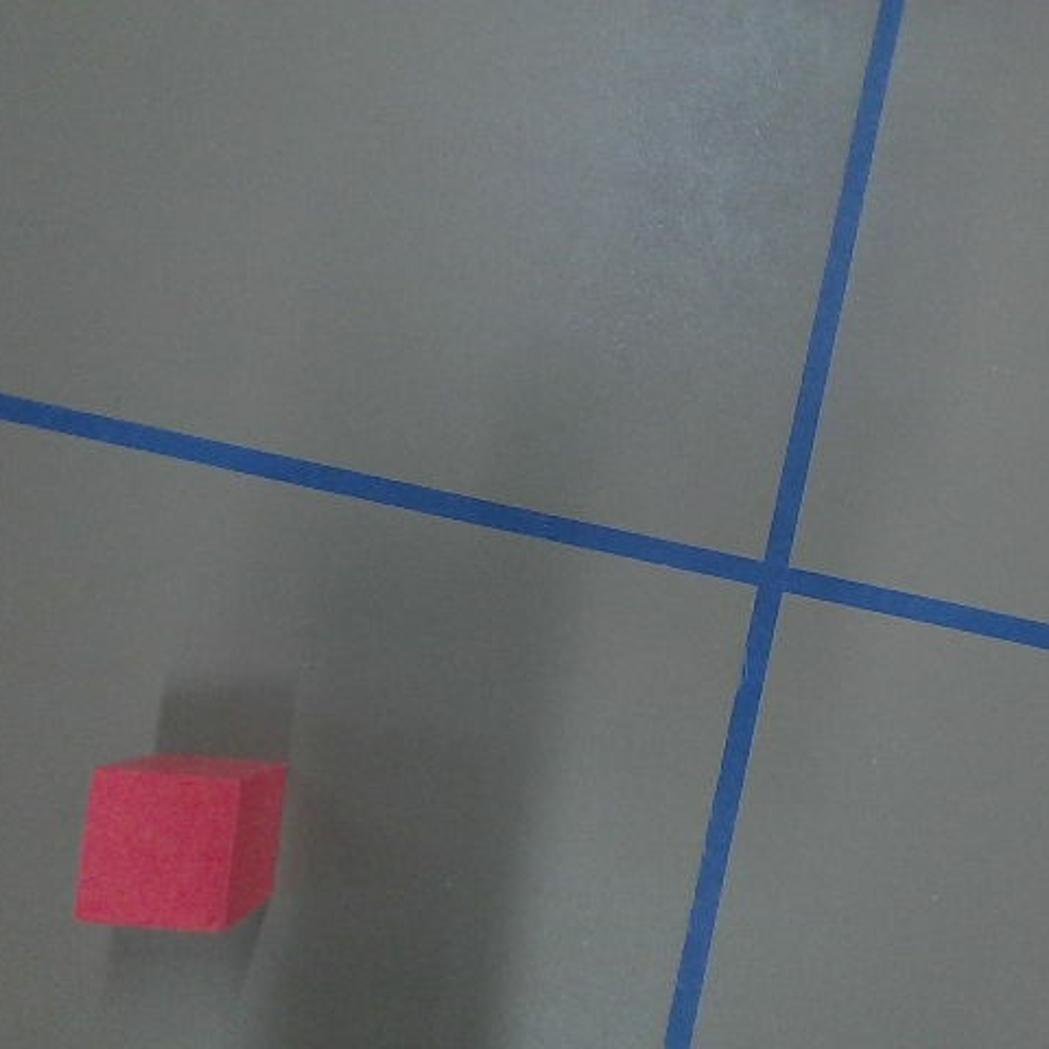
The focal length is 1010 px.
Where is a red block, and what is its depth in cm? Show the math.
Position in the image: (180, 851)
Edges: (85, 833), (277, 850)
Span in pixels = √((277 − 85)² + (850 − 833)²) = 193 px
True span ≈ 6.6 cm
Distance from the camera = focal length × true span / span in pixels = 1010 × 6.6 / 193 = 34.5 cm
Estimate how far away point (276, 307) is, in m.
0.406
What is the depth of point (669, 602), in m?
0.400
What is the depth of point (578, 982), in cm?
38.3
